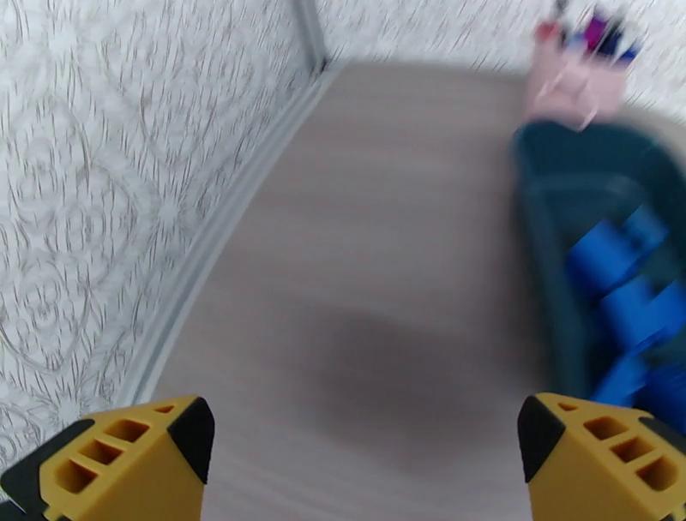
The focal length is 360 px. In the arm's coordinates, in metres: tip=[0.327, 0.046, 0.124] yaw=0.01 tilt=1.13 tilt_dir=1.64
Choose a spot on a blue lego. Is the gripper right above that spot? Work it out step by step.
Blue lego: at (604, 259)
Going straight down, the gripper lands at: (382, 459)
Offset right in the picture: about 0.152 m
Offset up in the picture: about 0.095 m
Picture right, in the arm's axes = (cos(yaw), sin(yaw)) = (cos(0.01), sin(0.01)) = (1.000, 0.010)
Picture up, in the arm's axes = (-sin(yaw), cos(yaw)) = (-0.010, 1.000)
Move = offset right * picture right + offset up * picture up = 0.152 * (1.000, 0.010) + 0.095 * (-0.010, 1.000) = (0.151, 0.097) m
New position = tip + move = (0.327, 0.046) + (0.151, 0.097) = (0.478, 0.143) m
Distance to move = sqrt(0.151^2 + 0.097^2) = 0.179 m
Lined up (within 0.02 m)? 0.179 >= 0.02, so no
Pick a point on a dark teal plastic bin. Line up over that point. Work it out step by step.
Dark teal plastic bin: at (594, 174)
Going straight down, the gripper lands at: (382, 459)
Offset right in the picture: about 0.196 m
Offset up in the picture: about 0.188 m
Picture right, in the arm's axes = (cos(yaw), sin(yaw)) = (cos(0.01), sin(0.01)) = (1.000, 0.010)
Picture up, in the arm's axes = (-sin(yaw), cos(yaw)) = (-0.010, 1.000)
Move = offset right * picture right + offset up * picture up = 0.196 * (1.000, 0.010) + 0.188 * (-0.010, 1.000) = (0.194, 0.190) m
New position = tip + move = (0.327, 0.046) + (0.194, 0.190) = (0.521, 0.236) m
Distance to move = sqrt(0.194^2 + 0.190^2) = 0.272 m
Lined up before the move (within 0.02 m)? 0.272 >= 0.02, so no
